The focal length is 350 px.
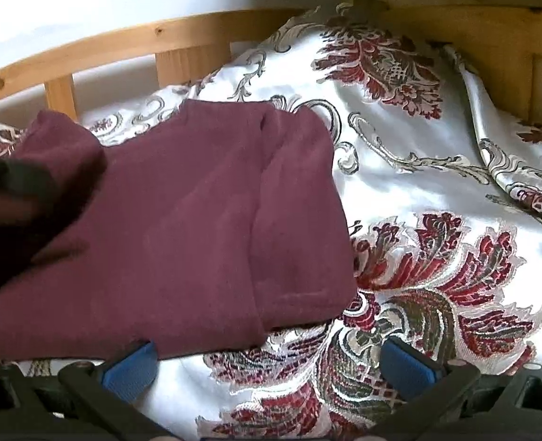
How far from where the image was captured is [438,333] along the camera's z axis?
132mm

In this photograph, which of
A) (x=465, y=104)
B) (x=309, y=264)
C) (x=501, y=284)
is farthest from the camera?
(x=465, y=104)

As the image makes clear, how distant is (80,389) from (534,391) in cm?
11.9

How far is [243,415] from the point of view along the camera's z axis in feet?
0.414

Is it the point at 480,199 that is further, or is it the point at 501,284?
the point at 480,199

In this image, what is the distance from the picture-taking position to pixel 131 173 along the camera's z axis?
288 millimetres

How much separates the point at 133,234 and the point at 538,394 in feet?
0.777

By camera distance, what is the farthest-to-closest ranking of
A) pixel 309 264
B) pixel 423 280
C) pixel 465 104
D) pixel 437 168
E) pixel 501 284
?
pixel 465 104
pixel 437 168
pixel 309 264
pixel 423 280
pixel 501 284

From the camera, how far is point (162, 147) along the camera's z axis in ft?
1.024

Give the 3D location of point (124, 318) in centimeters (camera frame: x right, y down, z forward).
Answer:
(-7.8, 5.0, 16.8)

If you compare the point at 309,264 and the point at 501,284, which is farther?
the point at 309,264

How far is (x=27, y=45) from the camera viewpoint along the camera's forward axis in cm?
46.5

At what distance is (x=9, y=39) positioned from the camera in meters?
0.447

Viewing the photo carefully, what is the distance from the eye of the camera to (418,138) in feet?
0.923

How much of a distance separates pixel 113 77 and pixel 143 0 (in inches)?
6.12

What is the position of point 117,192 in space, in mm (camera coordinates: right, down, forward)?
(-126, -26, 269)

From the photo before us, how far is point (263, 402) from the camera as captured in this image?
129 millimetres

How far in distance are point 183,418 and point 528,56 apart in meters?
0.441

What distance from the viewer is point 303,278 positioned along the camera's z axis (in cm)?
17.1

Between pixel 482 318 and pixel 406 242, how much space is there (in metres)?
0.055

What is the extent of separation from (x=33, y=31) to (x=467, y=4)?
68.7 centimetres

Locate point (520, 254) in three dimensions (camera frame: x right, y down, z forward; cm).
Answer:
(11.3, 1.2, 12.9)

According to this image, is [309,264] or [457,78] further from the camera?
[457,78]
